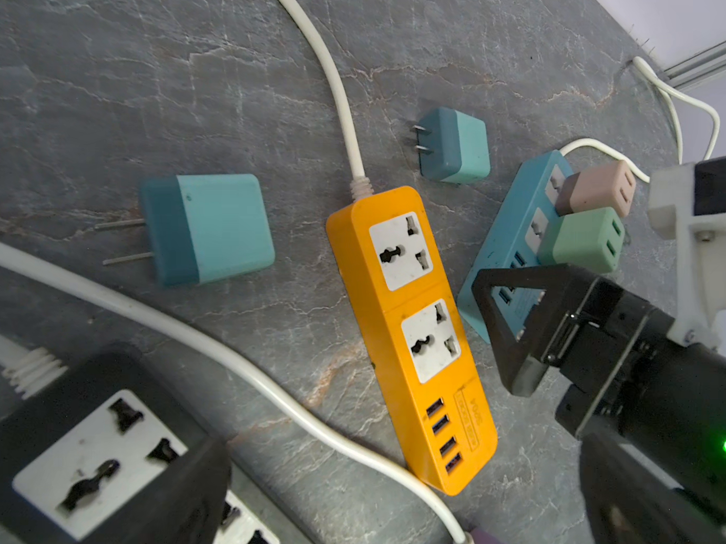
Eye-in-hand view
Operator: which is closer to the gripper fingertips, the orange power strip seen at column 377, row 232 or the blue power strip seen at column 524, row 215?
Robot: The orange power strip.
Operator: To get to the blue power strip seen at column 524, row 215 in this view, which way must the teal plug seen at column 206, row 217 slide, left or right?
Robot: Right.
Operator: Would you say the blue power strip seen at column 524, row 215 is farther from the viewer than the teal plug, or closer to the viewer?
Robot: Farther.
